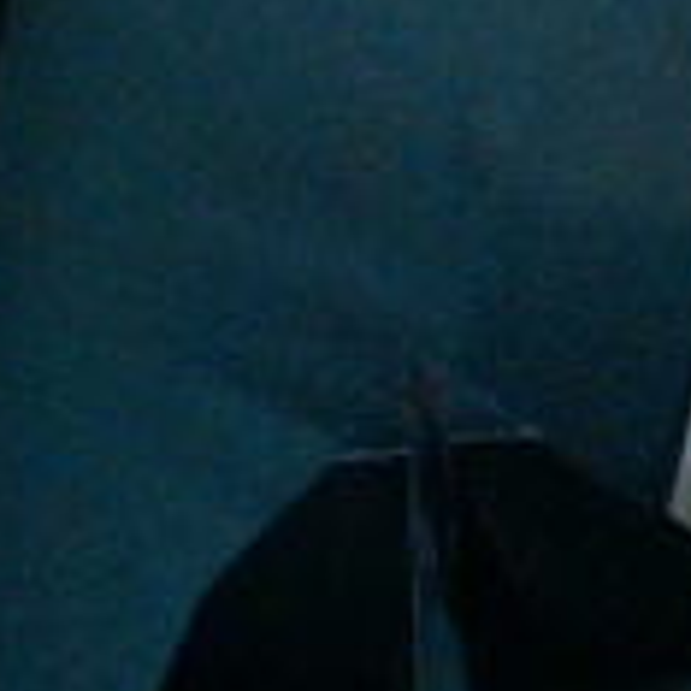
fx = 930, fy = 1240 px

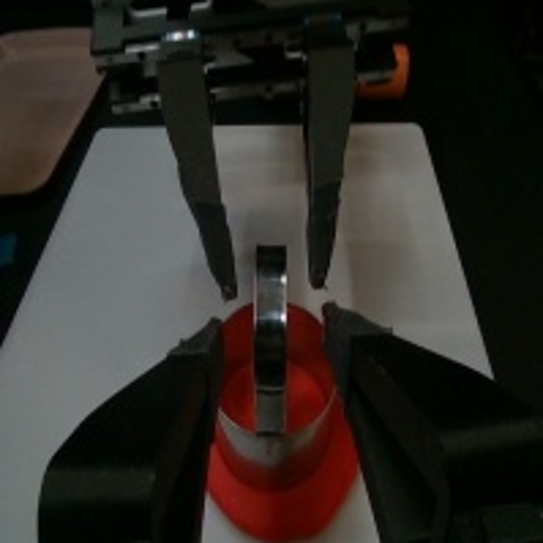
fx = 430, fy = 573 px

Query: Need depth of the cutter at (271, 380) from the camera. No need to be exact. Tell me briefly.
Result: The depth at the cutter at (271, 380) is 14 cm.
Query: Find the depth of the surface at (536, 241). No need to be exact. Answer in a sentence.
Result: The distance between the lens and the surface at (536, 241) is 26 cm.
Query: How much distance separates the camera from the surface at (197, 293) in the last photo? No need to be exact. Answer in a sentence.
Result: The camera's distance to the surface at (197, 293) in the last photo comes out to 25 cm.
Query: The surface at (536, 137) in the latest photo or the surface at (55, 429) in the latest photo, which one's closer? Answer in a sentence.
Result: From the camera's viewpoint, the closer of the surface at (55, 429) in the latest photo and the surface at (536, 137) in the latest photo is the surface at (55, 429) in the latest photo.
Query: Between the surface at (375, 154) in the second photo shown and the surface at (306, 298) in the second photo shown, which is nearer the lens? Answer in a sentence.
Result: Looking at the surface at (306, 298) in the second photo shown and the surface at (375, 154) in the second photo shown, what sits nearer the lens is the surface at (306, 298) in the second photo shown.
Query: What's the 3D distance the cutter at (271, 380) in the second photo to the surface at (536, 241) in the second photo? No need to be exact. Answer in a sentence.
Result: The vector from the cutter at (271, 380) in the second photo to the surface at (536, 241) in the second photo has a length of 20 cm.
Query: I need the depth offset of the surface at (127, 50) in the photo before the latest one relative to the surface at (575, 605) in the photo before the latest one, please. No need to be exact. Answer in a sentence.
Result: From the viewpoint, the surface at (127, 50) in the photo before the latest one is farther than the surface at (575, 605) in the photo before the latest one by approximately 14 cm.
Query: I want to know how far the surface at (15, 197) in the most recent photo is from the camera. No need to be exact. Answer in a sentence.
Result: The surface at (15, 197) in the most recent photo has a depth from the camera of 31 cm.
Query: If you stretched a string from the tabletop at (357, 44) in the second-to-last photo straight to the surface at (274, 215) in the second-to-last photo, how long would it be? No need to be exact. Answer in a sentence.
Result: The Euclidean distance from the tabletop at (357, 44) in the second-to-last photo to the surface at (274, 215) in the second-to-last photo measures 4 cm.
